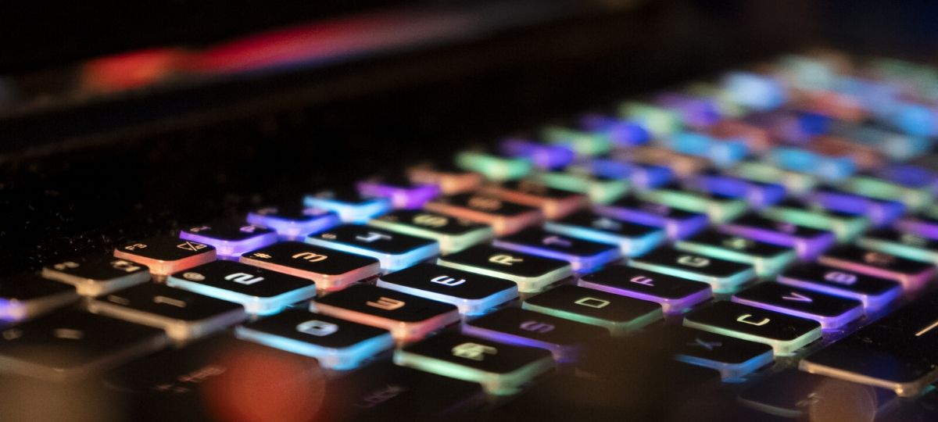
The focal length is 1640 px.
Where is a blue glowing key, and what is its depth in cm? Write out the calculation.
Location: (294, 220)
Endpoints: (248, 219), (341, 221)
Size in the image = √((341 - 248)² + (221 - 219)²) = 93 px
Real size ≈ 1.2 cm
Depth = focal length × real size / size in the image = 1640 × 1.2 / 93 = 21.2 cm
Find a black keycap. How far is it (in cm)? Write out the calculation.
Location: (170, 309)
Endpoints: (89, 302), (243, 319)
Size in the image = √((243 - 89)² + (319 - 302)²) = 155 px
Real size ≈ 1.7 cm
Depth = focal length × real size / size in the image = 1640 × 1.7 / 155 = 18.0 cm
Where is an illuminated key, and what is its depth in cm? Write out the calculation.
Location: (477, 361)
Endpoints: (395, 352), (549, 369)
Size in the image = √((549 - 395)² + (369 - 352)²) = 155 px
Real size ≈ 1.6 cm
Depth = focal length × real size / size in the image = 1640 × 1.6 / 155 = 16.9 cm
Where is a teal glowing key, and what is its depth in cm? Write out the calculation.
Location: (585, 184)
Endpoints: (531, 177), (628, 192)
Size in the image = √((628 - 531)² + (192 - 177)²) = 98 px
Real size ≈ 1.4 cm
Depth = focal length × real size / size in the image = 1640 × 1.4 / 98 = 23.4 cm
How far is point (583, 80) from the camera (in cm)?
29.2
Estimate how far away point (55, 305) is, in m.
0.18
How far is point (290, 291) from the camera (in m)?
0.19
